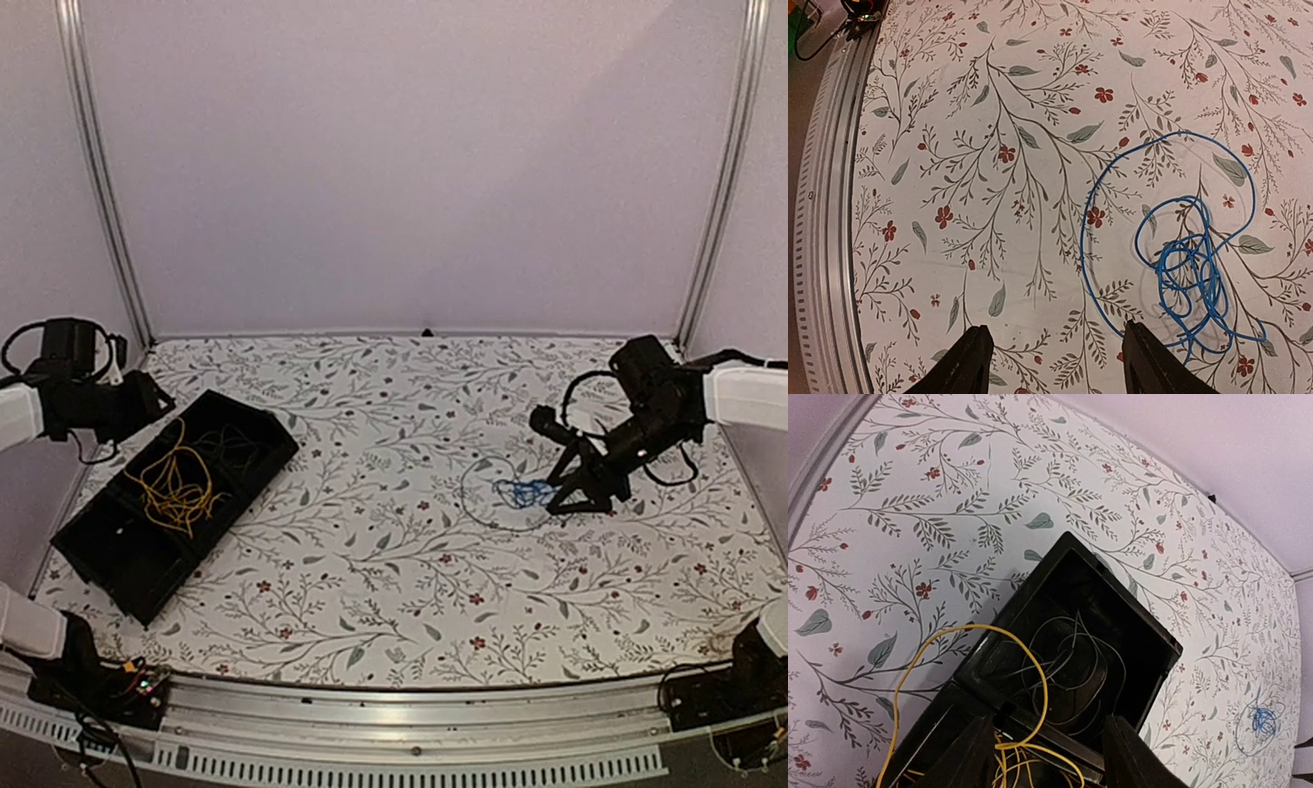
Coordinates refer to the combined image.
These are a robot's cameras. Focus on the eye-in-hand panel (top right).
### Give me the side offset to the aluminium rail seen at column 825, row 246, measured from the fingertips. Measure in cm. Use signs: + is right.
-25.7

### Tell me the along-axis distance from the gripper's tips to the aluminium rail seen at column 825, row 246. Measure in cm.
13.2

